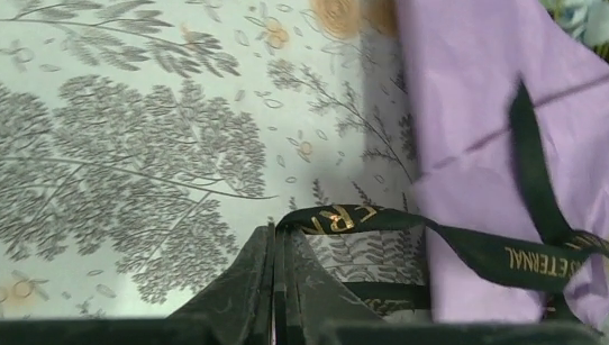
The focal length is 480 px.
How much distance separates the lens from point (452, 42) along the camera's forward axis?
0.291 metres

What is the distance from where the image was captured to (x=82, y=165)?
0.683 feet

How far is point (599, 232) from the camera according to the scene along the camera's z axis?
352 mm

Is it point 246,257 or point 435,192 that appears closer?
point 246,257

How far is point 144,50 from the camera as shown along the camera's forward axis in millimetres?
229

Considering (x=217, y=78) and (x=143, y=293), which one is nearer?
(x=143, y=293)

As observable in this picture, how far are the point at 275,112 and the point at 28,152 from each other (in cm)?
12.5

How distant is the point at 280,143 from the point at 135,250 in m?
0.097

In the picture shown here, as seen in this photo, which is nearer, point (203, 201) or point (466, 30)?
point (203, 201)

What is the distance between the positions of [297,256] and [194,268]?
13.6 centimetres

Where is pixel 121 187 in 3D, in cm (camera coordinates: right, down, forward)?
(-8.3, 0.7, 21.7)

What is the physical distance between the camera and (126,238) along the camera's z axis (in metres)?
0.216

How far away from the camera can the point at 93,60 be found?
21.4cm

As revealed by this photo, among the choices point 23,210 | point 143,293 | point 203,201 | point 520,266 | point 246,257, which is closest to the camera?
point 246,257

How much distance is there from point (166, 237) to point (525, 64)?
254 mm

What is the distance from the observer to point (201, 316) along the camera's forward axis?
0.249 ft

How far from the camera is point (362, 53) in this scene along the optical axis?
0.310 meters

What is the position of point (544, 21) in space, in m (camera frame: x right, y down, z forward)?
(0.164, -0.103, 0.334)

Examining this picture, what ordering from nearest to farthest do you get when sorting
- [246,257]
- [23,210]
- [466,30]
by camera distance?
[246,257], [23,210], [466,30]

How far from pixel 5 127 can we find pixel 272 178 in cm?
12.9

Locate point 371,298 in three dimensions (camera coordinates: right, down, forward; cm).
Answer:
(3.9, 7.5, 28.7)

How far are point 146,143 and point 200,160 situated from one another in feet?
0.092

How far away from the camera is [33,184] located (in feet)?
0.643
